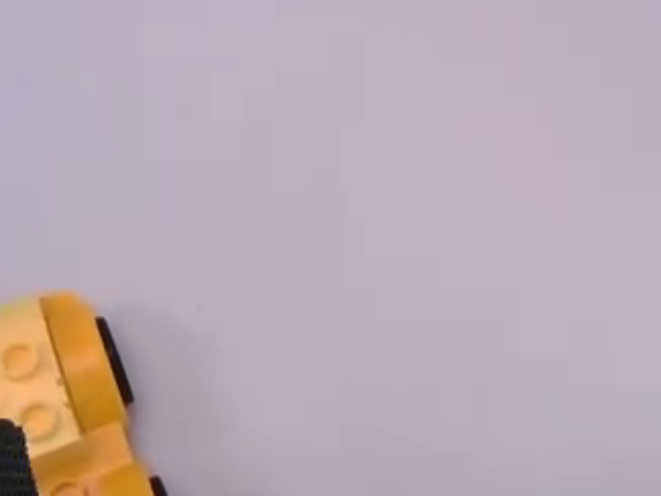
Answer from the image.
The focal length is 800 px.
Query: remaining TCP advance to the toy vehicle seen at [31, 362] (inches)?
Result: 3.3 inches
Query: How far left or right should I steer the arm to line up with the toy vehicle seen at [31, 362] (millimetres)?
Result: Left by 94 millimetres
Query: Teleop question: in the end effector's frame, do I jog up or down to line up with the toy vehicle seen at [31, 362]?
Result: Down
